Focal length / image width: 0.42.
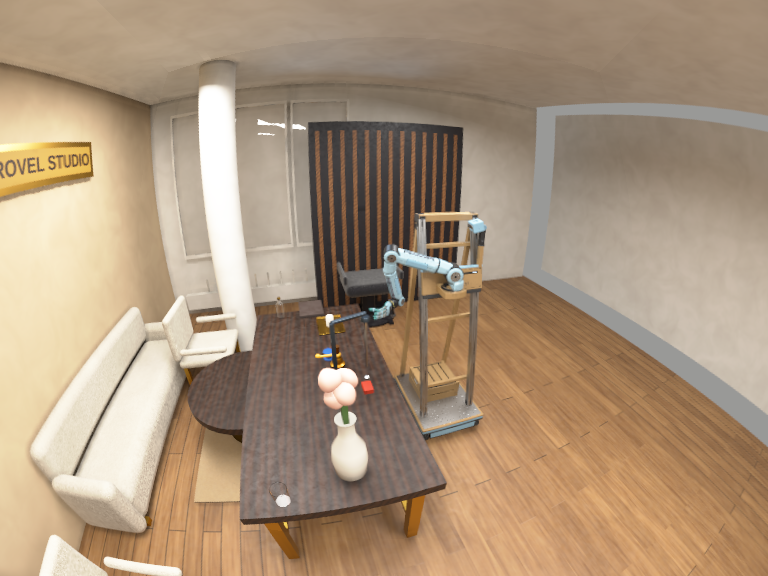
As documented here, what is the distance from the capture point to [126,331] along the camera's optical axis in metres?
2.491

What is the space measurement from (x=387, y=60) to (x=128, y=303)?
388.5cm

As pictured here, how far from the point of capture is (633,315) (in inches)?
160.38

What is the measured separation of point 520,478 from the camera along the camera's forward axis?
1965mm

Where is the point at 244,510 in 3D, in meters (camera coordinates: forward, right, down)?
(1.084, -0.620, 0.989)

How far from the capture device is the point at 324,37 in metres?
2.079

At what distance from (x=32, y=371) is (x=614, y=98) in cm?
634.5

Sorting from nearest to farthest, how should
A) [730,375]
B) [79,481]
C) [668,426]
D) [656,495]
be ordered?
[79,481]
[656,495]
[668,426]
[730,375]

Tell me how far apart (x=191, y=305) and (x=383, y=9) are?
4474 millimetres

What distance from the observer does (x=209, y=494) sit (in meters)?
1.750

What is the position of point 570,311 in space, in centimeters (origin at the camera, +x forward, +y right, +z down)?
(447.0, 296.1, 37.3)

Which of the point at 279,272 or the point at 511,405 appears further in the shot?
the point at 279,272

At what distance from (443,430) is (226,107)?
3.482 meters

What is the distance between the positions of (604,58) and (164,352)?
5085 mm

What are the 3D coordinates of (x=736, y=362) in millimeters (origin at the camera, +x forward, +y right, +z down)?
(2225, 4595, 971)

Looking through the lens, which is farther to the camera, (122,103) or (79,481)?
(122,103)

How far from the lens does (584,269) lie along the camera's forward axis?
5.092 m

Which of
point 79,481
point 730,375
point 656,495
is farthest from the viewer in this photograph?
point 730,375

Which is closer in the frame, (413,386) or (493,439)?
(493,439)

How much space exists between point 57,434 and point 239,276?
7.677 feet

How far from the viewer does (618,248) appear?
4270 mm

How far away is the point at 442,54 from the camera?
8.281ft

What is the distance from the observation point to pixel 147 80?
7.066ft
